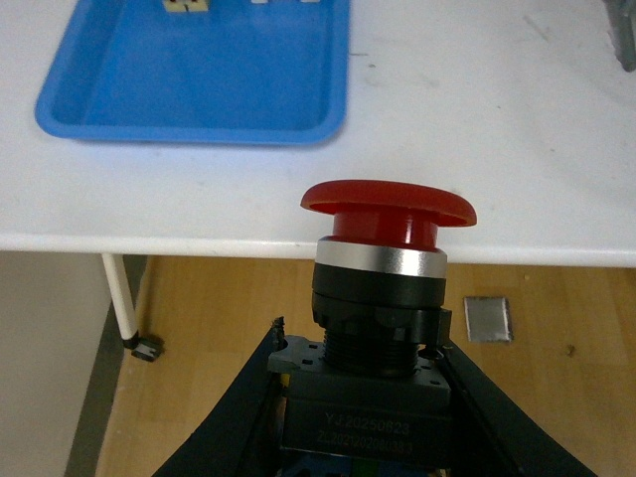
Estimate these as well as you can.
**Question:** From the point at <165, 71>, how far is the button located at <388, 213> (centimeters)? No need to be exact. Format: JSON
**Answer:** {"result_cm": 40}

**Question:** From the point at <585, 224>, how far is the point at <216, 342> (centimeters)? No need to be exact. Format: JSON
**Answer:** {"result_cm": 100}

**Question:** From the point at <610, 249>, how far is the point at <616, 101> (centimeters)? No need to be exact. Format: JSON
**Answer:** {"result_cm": 16}

